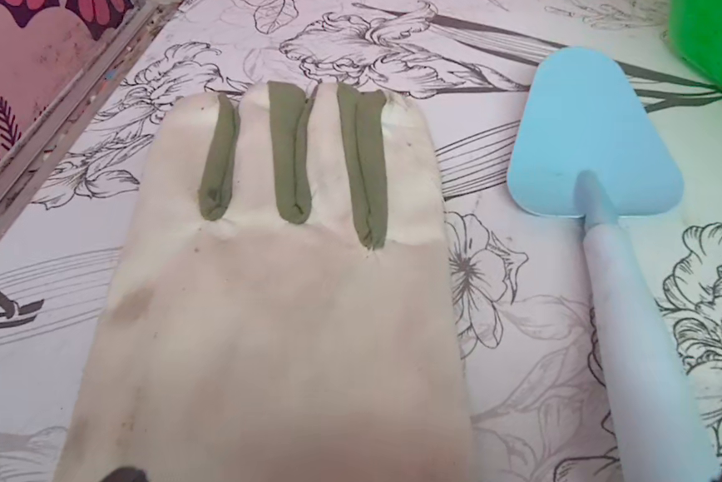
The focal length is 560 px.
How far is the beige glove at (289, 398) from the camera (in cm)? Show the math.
Real size ≈ 13.0 cm
Endpoints: (71, 423), (463, 379)
Size in the image = sqrt((463 - 71)^2 + (423 - 379)^2) = 394 px
Distance = focal length * real size / size in the image = 560 * 13.0 / 394 = 18.5 cm
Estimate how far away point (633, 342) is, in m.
0.177
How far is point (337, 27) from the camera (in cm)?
35.2
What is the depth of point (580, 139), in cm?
25.7
